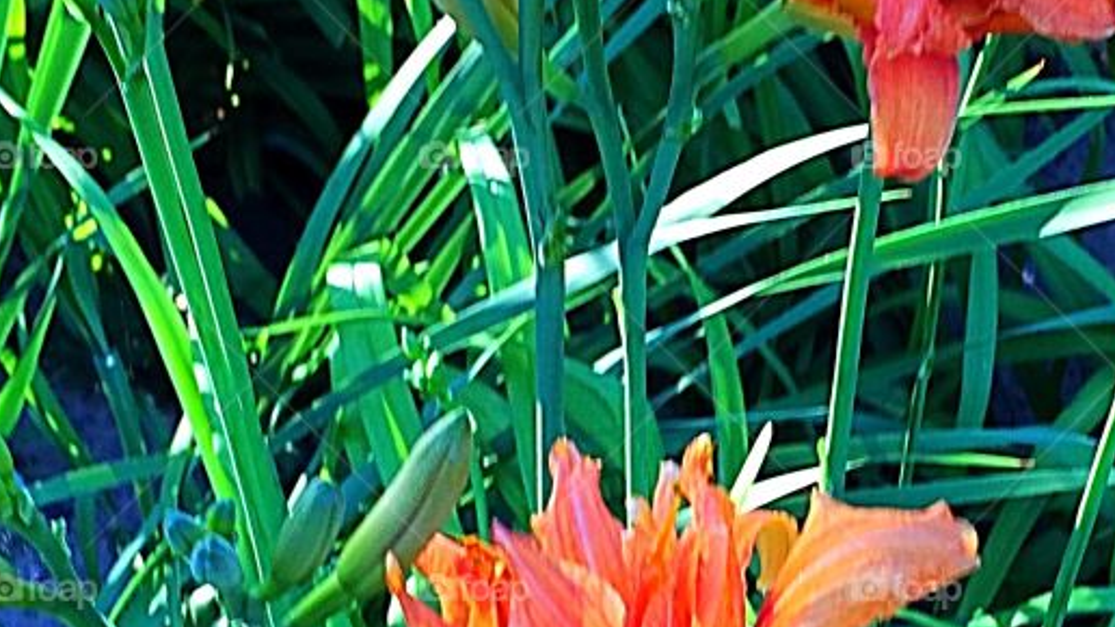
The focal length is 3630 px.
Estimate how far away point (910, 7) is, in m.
0.651
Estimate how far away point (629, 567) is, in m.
0.601
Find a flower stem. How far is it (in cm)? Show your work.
Pixel: (848, 331)
Edge pixels: (833, 494), (867, 156)
Size in pixels = sqrt((867 - 833)^2 + (494 - 156)^2) = 340 px
Real size: about 6.4 cm
Distance from the camera = focal length * real size / size in pixels = 3630 * 6.4 / 340 = 68.3 cm
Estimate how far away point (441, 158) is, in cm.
92.2
